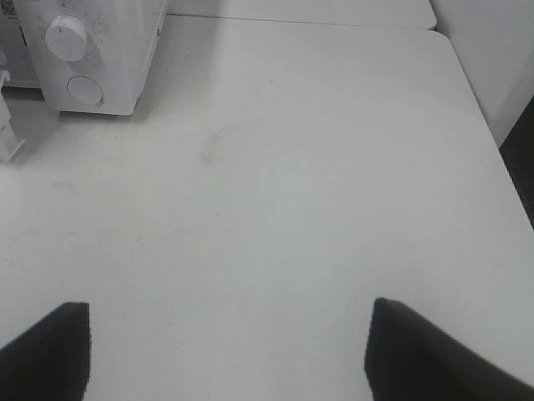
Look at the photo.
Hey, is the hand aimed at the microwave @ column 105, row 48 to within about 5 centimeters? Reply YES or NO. NO
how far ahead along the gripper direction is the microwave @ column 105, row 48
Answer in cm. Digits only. 38.3
